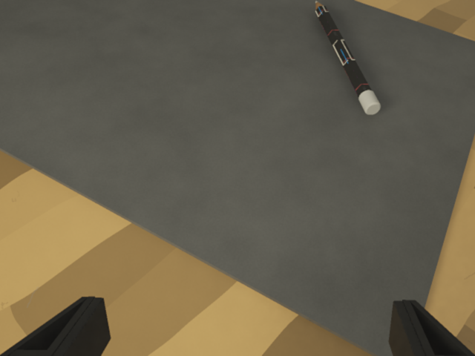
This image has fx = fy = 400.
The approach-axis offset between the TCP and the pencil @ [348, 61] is 20.5 cm.
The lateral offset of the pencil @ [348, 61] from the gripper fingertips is 5.2 cm right.
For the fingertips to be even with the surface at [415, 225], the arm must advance 10.1 cm.
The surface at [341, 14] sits 30.1 cm from the gripper's fingertips.
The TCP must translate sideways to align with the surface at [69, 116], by 11.5 cm left.
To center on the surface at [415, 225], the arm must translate right.
